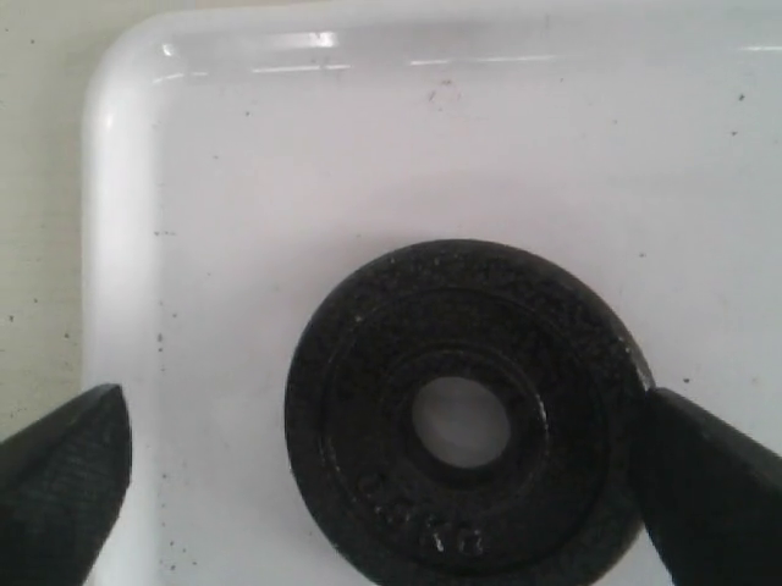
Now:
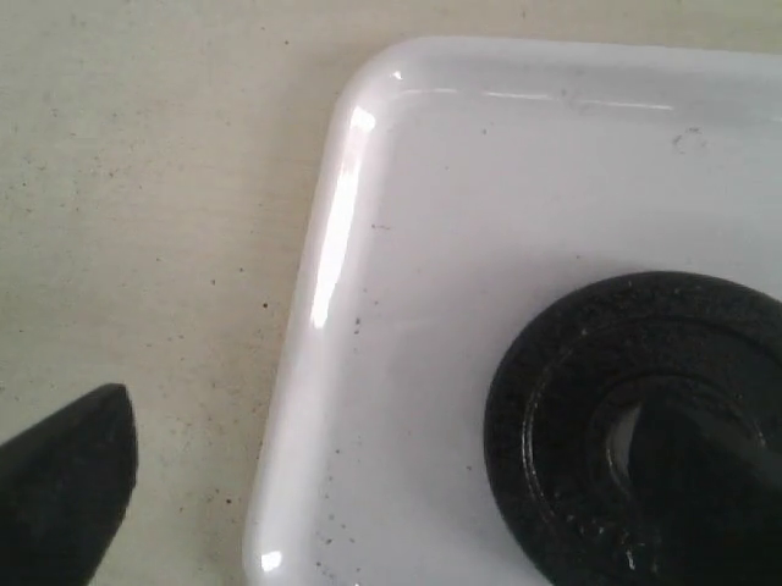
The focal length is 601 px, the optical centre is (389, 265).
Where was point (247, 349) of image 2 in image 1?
[57, 384]
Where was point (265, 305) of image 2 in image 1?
[67, 336]
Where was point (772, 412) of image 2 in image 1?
[545, 372]
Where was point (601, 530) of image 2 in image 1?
[408, 517]
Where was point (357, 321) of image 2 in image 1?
[159, 338]
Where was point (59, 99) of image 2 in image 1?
out of view
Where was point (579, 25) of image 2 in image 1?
out of view
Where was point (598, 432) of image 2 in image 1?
[389, 419]
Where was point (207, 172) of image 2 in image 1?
out of view
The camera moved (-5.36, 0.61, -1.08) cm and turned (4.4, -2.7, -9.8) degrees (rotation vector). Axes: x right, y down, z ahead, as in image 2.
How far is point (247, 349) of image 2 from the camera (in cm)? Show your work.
In image 1: (57, 384)
Lens distortion: small
With the camera's turn undone = (57, 384) rotated by (-4.4, 2.7, 9.8) degrees = (70, 373)
Shift in x = 70 - 247 = -177 px
Pixels from centre = 70 - 389 = -319 px
Depth = (focal length * move right - pixels from centre * move ahead) / shift = (601 * (-5.36) - (-319) * (-1.08)) / (-177) = (-3221.36 - 344.52) / (-177) = -3565.88 / (-177) = 20.1 cm
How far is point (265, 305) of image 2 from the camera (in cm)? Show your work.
In image 1: (67, 336)
Lens distortion: small
With the camera's turn undone = (67, 336) rotated by (-4.4, 2.7, 9.8) degrees = (89, 328)
Shift in x = 89 - 265 = -176 px
Pixels from centre = 89 - 389 = -300 px
Depth = (focal length * move right - pixels from centre * move ahead) / shift = (601 * (-5.36) - (-300) * (-1.08)) / (-176) = (-3221.36 - 324) / (-176) = -3545.36 / (-176) = 20.1 cm
